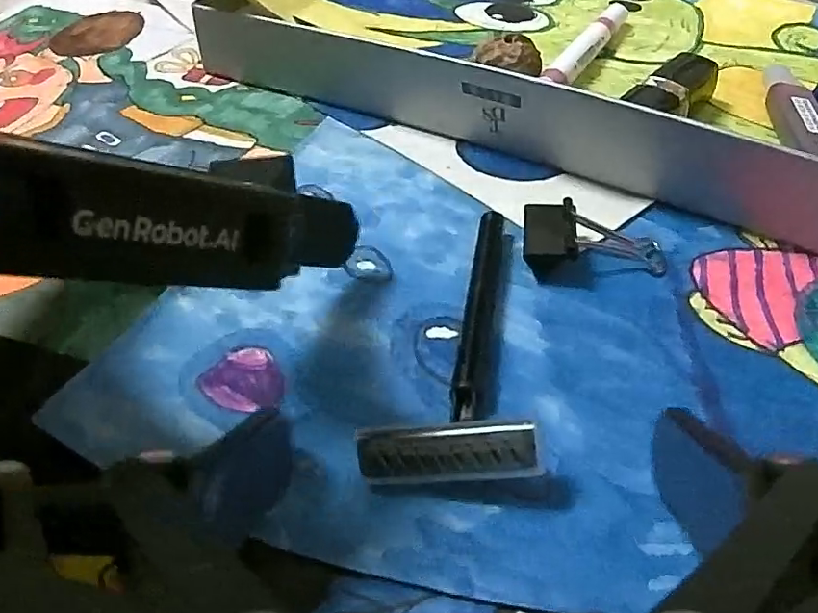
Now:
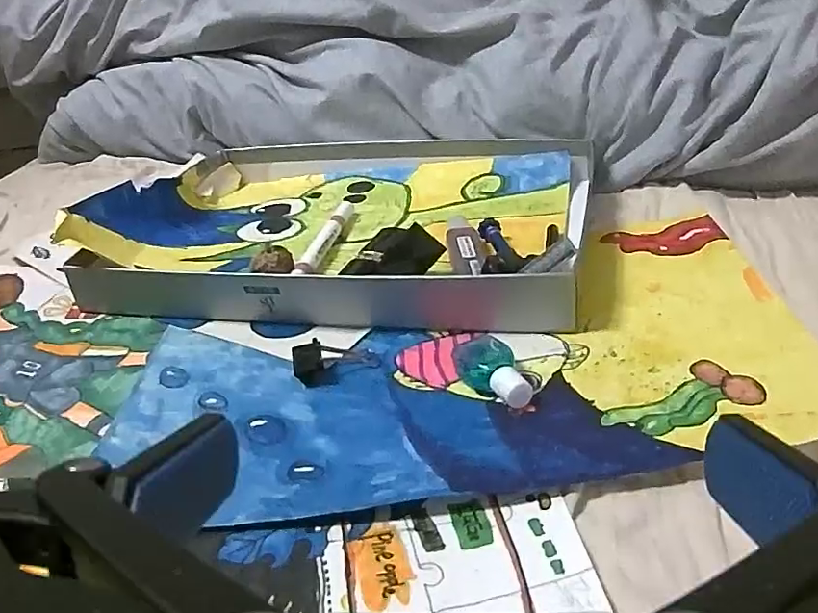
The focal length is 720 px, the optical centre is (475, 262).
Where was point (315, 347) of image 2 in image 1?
[566, 213]
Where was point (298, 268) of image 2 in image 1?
[550, 76]
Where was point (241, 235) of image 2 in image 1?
[460, 14]
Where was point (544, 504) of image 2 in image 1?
out of view
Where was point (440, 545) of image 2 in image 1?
out of view
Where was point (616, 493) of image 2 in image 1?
out of view
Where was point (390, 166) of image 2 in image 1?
out of view
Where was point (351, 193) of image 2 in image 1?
out of view
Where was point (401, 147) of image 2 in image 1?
out of view
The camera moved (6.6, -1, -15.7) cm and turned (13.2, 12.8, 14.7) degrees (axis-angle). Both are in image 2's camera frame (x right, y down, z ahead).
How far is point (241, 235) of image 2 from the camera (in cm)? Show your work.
Same point in image 1: (460, 14)
Lens distortion: too large to triangulate
Depth ≈ 54.8 cm
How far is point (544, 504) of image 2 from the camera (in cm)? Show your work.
Same point in image 1: out of view, so can't triangulate
Depth ≈ 27.0 cm
